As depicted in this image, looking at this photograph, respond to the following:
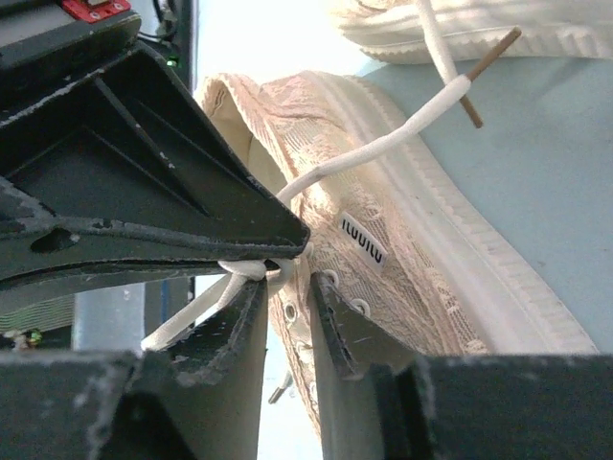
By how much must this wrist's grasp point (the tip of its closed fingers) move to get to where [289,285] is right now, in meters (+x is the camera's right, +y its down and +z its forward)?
(0.000, 0.003, 0.012)

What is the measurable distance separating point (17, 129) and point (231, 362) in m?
0.069

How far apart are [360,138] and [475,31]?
0.177 feet

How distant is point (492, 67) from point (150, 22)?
0.443 meters

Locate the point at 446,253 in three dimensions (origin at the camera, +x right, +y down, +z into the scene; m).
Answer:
(0.051, 0.009, 0.153)

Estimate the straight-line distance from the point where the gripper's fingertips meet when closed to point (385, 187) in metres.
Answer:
0.053

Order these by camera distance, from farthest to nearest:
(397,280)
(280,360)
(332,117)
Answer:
(280,360) > (332,117) > (397,280)

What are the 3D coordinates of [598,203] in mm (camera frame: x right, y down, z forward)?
(94, -9, 136)

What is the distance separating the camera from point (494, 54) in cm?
13.8

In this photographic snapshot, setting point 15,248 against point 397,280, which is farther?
point 397,280

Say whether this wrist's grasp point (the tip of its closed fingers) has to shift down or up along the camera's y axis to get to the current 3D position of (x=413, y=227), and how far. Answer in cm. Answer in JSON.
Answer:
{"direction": "up", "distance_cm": 1.9}

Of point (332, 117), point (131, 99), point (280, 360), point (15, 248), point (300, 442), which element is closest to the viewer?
point (15, 248)

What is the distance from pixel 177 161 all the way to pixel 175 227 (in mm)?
24

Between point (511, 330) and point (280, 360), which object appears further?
point (280, 360)

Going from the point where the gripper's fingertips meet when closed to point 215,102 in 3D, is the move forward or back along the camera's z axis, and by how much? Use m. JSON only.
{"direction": "forward", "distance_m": 0.035}

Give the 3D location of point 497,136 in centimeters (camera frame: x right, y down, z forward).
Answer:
(7.4, -3.6, 16.3)

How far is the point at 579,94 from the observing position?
0.142m

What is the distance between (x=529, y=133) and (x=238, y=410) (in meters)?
0.139

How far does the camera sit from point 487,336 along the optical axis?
138mm

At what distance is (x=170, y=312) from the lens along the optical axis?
0.405 meters

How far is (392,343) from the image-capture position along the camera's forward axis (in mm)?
83

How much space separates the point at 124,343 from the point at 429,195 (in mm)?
464

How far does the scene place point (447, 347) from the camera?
0.458ft

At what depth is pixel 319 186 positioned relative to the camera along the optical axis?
0.544 ft

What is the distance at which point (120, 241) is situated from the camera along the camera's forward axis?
3.81 inches

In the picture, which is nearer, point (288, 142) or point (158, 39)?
point (288, 142)

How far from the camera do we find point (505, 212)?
15.9 centimetres
